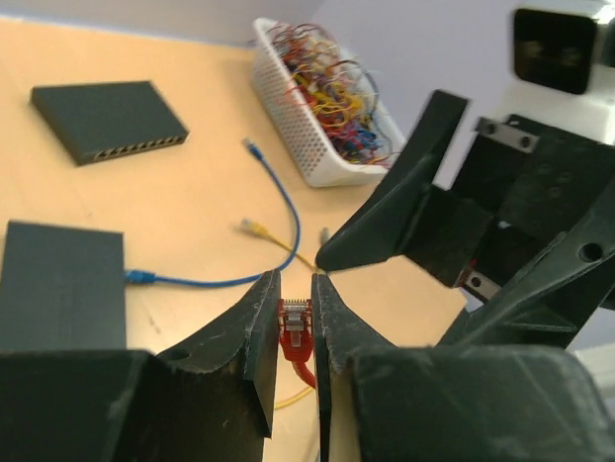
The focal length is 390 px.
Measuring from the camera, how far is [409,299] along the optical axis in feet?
2.269

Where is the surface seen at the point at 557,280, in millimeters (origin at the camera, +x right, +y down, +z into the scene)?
(99, 20, 150)

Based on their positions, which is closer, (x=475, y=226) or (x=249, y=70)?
(x=475, y=226)

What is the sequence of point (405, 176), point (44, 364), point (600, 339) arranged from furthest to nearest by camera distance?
point (600, 339)
point (405, 176)
point (44, 364)

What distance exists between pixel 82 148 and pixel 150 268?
0.155 m

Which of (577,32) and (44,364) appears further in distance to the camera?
(577,32)

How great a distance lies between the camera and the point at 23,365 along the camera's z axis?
0.033 metres

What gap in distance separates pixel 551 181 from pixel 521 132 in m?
0.031

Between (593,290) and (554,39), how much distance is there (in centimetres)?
11.4

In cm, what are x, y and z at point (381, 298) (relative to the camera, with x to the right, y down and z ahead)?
(12.3, 11.2, 64.4)

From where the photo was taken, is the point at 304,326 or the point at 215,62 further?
the point at 215,62

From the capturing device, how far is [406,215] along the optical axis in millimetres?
221

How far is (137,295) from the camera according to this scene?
1.339 ft

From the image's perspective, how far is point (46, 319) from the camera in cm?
32.6

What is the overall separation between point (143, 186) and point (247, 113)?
0.280 m

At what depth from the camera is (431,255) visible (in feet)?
0.753

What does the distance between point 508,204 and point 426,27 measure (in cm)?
67.3

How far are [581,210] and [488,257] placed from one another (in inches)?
2.15

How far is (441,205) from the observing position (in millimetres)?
224

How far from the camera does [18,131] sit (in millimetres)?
427

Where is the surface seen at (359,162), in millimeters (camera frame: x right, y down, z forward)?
(91, -119, 680)

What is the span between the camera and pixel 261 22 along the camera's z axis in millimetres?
687

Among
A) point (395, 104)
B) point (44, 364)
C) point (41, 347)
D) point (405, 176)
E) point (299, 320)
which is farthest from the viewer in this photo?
point (395, 104)
